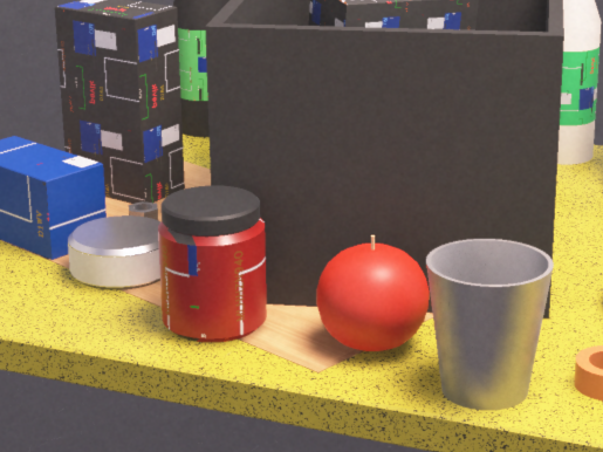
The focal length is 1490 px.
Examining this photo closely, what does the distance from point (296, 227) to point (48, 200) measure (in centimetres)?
23.0

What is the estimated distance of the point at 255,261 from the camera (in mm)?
1089

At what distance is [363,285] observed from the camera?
1.041 m

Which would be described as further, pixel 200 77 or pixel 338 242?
pixel 200 77

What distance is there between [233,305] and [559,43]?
11.81 inches

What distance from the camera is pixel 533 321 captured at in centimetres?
97.5

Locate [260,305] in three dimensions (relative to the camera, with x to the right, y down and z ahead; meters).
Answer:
(-0.030, 0.059, 1.106)

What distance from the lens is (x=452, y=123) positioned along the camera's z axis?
1087 mm

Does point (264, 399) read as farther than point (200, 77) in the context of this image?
No

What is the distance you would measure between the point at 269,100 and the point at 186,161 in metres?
0.410

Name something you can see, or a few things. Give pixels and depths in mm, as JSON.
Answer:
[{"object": "can", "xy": [116, 253], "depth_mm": 1179}, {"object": "box", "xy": [123, 94], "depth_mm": 1346}]

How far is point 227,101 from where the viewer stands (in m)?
1.109

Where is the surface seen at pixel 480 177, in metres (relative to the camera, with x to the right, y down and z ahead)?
(0.133, -0.036, 1.099)

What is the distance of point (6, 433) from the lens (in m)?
2.488

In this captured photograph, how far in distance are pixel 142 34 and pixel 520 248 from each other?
461mm

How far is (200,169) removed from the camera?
1474mm

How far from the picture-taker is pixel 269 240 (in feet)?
3.751
